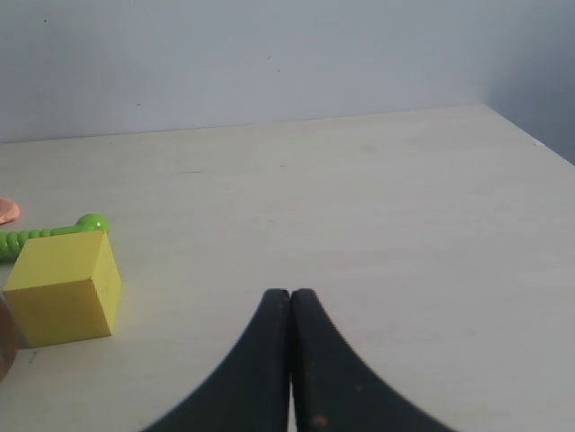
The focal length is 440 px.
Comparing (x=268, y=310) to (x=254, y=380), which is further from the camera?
(x=268, y=310)

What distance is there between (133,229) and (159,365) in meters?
0.181

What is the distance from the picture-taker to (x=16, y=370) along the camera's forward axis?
0.323 m

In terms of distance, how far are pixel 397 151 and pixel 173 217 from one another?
0.309 meters

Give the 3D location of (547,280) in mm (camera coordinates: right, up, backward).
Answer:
(224, -70, -383)

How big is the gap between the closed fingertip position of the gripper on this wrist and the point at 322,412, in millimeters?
56

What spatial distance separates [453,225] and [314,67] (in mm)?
330

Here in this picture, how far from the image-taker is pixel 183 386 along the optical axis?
1.012 feet

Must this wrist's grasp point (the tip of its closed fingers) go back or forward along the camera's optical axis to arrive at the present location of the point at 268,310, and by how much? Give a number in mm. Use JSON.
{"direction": "back", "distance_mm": 19}

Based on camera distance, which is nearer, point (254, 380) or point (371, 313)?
point (254, 380)

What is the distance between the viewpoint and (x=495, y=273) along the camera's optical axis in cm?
39.3

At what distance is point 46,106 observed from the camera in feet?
2.128

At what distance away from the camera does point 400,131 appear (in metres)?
0.653

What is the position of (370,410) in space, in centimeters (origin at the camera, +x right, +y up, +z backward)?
(1.2, -3.1, -6.5)

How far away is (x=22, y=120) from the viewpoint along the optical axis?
0.655 metres

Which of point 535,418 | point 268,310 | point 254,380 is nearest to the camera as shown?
point 254,380

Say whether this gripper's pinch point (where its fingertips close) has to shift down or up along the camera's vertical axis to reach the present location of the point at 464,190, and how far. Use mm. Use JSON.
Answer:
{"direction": "up", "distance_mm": 43}

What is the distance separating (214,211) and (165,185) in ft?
0.296

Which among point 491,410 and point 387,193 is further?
point 387,193

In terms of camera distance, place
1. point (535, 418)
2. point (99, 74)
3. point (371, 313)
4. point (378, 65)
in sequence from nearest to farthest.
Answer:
point (535, 418) → point (371, 313) → point (99, 74) → point (378, 65)

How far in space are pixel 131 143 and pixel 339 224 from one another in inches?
14.02

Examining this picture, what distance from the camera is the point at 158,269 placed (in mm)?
412

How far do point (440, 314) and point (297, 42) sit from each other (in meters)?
0.439

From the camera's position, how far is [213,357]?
1.074ft

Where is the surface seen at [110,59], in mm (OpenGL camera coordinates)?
(-245, 193, -623)

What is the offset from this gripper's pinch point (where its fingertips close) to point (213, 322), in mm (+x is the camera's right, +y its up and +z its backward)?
(-59, -66, -235)

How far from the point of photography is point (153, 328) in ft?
1.155
